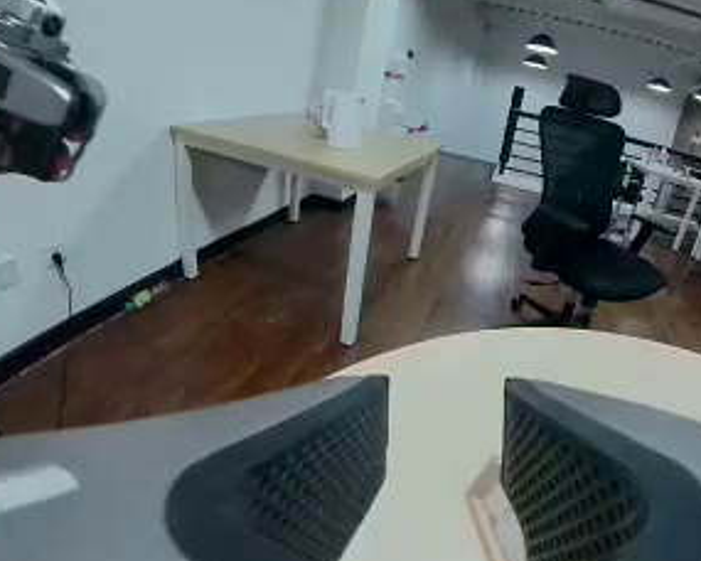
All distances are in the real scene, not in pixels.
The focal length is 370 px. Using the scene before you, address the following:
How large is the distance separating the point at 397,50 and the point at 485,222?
6.498ft

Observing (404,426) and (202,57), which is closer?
(404,426)

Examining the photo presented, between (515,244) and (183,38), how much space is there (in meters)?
2.458

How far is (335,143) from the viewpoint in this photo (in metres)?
1.455

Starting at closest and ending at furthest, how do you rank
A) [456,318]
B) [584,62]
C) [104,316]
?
[104,316] → [456,318] → [584,62]

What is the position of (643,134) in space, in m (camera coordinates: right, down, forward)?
(4.609, -2.200, 4.383)

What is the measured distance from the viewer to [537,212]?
135.7 cm

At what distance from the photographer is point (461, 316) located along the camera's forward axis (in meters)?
1.797

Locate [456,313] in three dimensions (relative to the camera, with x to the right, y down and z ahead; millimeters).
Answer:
(517, 176, 1817)

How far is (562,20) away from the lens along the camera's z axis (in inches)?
159.96

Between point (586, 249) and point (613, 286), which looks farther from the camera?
point (586, 249)

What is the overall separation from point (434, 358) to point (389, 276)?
1.599 meters

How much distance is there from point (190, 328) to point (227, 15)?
1.374 metres

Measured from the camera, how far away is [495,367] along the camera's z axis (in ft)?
1.535

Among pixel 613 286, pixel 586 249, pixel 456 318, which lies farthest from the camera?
pixel 456 318

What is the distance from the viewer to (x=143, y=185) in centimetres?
147.8

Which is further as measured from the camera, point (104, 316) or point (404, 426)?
point (104, 316)

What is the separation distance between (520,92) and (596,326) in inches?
156.42

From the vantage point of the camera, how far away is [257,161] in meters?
1.319

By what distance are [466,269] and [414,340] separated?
0.785 metres

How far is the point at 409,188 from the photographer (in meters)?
3.499

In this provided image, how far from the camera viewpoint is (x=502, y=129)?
5.034 m

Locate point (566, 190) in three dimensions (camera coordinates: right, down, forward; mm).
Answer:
(932, -368, 1391)
